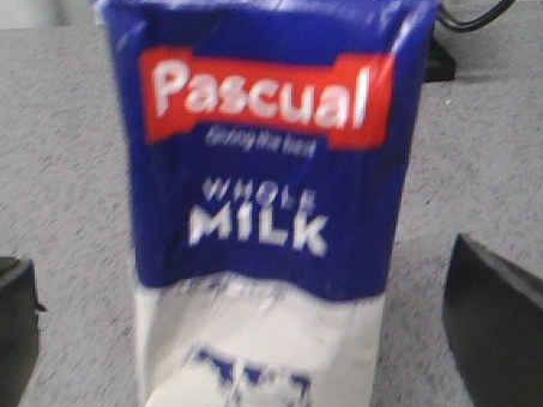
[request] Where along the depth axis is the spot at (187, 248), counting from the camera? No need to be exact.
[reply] 6 in
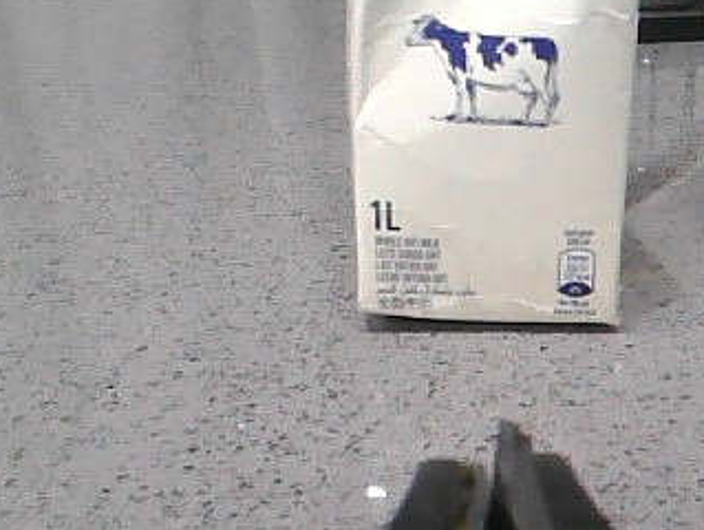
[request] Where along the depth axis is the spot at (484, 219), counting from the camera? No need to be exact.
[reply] 11 in
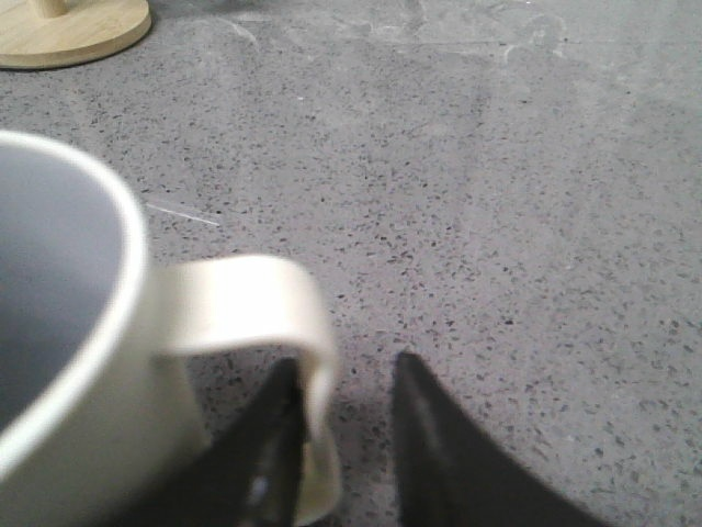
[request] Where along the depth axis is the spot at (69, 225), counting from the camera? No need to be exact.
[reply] 4 in
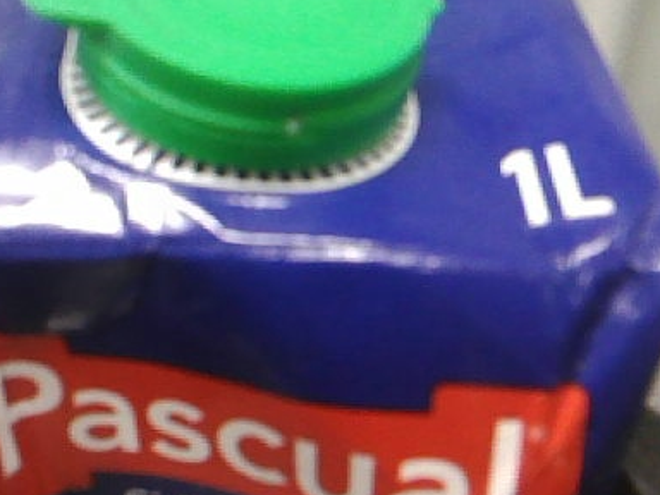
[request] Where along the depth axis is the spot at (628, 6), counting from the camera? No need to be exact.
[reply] 25 in
